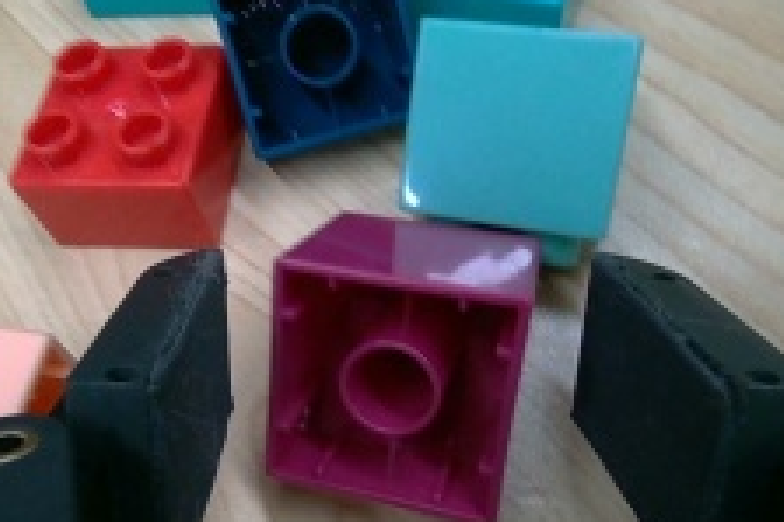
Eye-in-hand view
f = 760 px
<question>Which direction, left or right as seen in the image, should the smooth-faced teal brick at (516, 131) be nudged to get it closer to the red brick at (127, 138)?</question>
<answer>left</answer>
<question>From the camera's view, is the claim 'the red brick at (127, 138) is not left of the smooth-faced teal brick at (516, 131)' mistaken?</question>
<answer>yes</answer>
